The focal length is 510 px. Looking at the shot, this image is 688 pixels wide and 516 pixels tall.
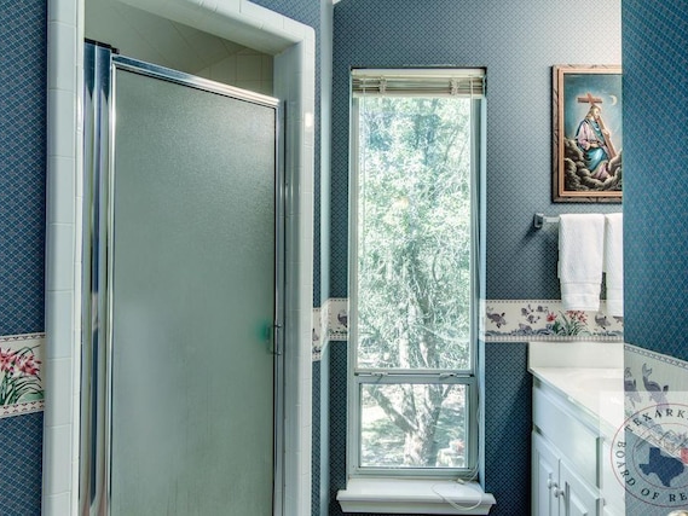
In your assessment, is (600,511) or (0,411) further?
(600,511)

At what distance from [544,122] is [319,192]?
116 cm

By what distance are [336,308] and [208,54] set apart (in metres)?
1.25

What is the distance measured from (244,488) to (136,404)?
19.6 inches

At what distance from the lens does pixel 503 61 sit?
7.58 feet

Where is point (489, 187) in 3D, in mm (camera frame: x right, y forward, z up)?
(667, 2328, 322)

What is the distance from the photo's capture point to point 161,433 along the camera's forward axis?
142 cm

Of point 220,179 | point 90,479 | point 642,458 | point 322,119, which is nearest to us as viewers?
point 642,458

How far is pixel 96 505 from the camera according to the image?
4.17 feet

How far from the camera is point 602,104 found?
2285mm

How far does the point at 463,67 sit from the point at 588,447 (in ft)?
5.43

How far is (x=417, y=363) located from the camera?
2452mm

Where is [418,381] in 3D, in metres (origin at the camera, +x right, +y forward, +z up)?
(0.36, 2.45, -0.60)

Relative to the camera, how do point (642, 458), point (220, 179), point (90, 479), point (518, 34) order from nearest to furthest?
point (642, 458)
point (90, 479)
point (220, 179)
point (518, 34)

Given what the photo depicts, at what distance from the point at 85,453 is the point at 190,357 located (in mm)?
354

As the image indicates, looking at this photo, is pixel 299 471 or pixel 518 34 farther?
pixel 518 34

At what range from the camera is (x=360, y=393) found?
247 centimetres

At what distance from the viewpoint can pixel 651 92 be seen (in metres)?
1.02

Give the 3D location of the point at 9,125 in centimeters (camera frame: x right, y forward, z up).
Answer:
(-71, 109, 28)

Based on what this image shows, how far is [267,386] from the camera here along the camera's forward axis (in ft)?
5.56

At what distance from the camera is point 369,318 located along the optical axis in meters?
2.45

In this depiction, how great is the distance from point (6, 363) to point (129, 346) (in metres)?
0.31

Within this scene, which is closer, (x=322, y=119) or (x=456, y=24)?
(x=322, y=119)
